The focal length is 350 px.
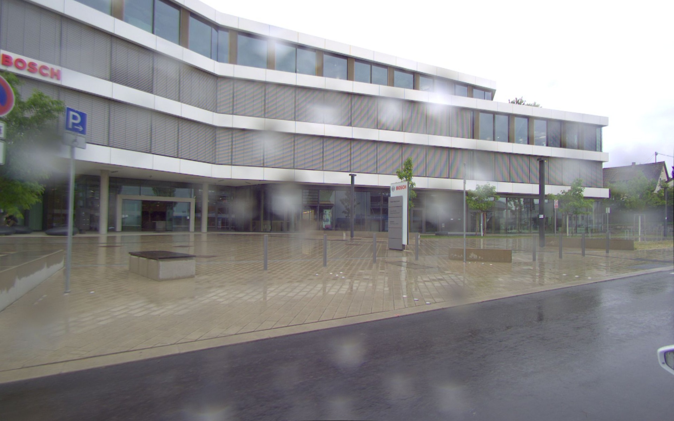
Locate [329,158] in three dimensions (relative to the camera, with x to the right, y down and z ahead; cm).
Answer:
(-97, -490, 3236)

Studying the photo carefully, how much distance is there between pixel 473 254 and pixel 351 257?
4.27 metres

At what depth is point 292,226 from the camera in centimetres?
3280

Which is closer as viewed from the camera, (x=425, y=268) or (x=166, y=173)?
(x=425, y=268)

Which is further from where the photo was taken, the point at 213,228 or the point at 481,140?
the point at 481,140

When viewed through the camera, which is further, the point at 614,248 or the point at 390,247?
the point at 614,248

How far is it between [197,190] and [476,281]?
3254cm

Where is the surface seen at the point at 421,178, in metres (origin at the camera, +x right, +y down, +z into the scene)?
(8.23, -3.29, 34.65)

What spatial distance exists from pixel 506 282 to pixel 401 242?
787 cm

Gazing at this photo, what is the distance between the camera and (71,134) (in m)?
6.38

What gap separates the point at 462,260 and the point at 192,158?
23.7 meters

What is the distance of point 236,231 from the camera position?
30236 millimetres

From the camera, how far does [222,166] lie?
95.9 ft

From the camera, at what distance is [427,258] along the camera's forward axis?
11601mm

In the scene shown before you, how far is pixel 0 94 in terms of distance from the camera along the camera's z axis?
475cm

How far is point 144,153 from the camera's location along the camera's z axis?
80.9 ft

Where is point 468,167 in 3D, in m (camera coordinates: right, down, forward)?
(13.76, -4.63, 36.83)

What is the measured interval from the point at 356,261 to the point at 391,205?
5589mm

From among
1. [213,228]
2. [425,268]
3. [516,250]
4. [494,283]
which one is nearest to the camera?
[494,283]

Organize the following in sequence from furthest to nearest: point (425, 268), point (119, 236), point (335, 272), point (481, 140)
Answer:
1. point (481, 140)
2. point (119, 236)
3. point (425, 268)
4. point (335, 272)

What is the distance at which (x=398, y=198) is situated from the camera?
50.4 feet

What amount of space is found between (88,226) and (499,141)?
39947 millimetres

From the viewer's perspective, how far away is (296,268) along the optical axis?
358 inches
